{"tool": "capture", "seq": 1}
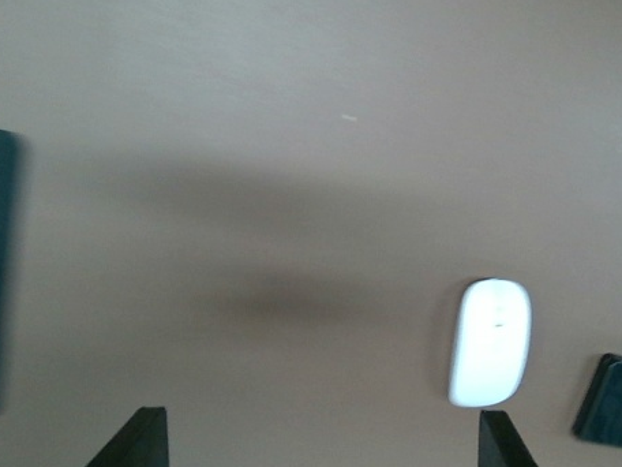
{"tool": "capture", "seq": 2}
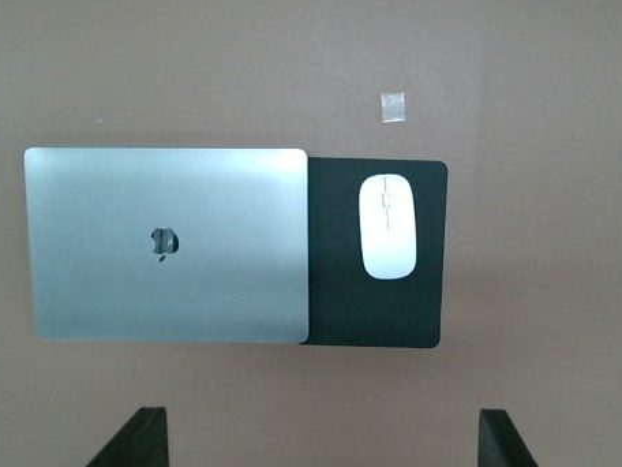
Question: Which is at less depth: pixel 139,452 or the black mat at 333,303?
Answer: Looks like pixel 139,452.

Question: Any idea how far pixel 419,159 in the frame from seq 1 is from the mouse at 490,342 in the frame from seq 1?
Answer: Somewhere around 6.3 in.

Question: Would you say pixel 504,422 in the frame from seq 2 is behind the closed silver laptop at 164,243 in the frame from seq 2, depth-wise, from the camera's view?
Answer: nope

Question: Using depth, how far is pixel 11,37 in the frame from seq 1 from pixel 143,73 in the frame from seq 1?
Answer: That's roughly 3.1 in.

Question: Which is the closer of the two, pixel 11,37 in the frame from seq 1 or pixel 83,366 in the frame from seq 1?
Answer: Pixel 11,37 in the frame from seq 1 sits closer.

